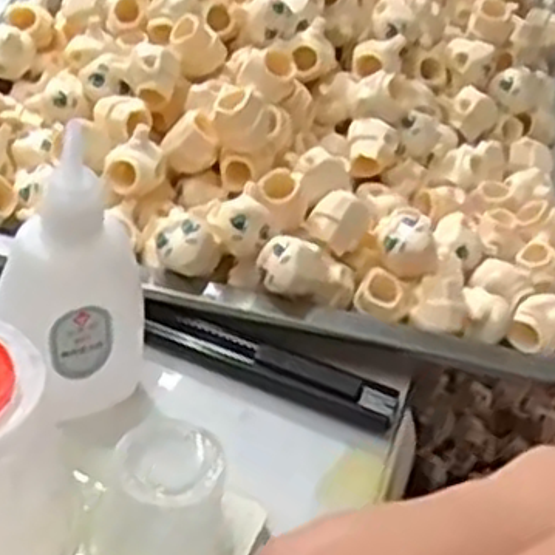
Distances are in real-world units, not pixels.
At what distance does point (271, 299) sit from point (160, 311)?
3.7cm

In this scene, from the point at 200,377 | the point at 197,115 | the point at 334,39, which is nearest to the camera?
the point at 200,377

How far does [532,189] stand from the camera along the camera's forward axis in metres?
0.395

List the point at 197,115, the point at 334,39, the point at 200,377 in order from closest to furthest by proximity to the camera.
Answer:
1. the point at 200,377
2. the point at 197,115
3. the point at 334,39

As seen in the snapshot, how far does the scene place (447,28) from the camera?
43.7 centimetres

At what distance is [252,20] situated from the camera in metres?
0.381

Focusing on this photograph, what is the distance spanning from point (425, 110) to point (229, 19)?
0.287 feet

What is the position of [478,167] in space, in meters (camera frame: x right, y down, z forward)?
(0.079, -0.043, 0.391)

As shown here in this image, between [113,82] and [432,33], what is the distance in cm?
14.2

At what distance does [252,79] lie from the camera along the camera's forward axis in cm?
36.2

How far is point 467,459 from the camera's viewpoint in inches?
24.05

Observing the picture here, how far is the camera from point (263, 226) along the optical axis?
1.067ft

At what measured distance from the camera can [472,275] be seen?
356mm

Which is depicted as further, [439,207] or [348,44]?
[348,44]

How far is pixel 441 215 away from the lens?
370mm

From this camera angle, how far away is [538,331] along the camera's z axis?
341mm

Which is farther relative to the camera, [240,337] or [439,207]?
[439,207]

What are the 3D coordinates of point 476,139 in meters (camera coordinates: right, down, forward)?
(0.083, -0.057, 0.413)

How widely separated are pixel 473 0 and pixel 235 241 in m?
0.185

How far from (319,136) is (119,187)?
0.095 meters

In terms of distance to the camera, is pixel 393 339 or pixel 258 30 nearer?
pixel 393 339

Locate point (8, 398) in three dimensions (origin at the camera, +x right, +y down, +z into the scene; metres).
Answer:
(-0.060, 0.027, 0.214)

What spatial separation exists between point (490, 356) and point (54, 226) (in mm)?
150
